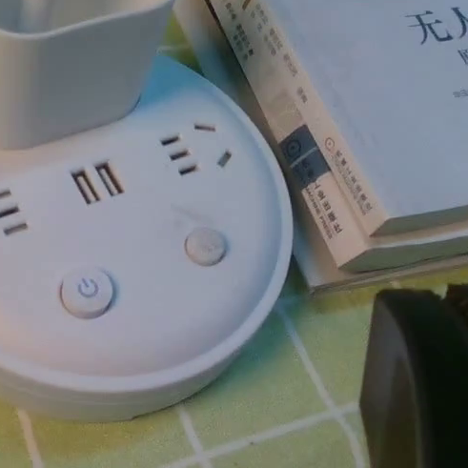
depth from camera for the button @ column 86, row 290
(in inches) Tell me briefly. The button @ column 86, row 290 has a depth from the camera of 9.9 inches.
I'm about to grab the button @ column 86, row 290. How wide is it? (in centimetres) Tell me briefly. From the image, the width of the button @ column 86, row 290 is estimated at 1.5 centimetres.
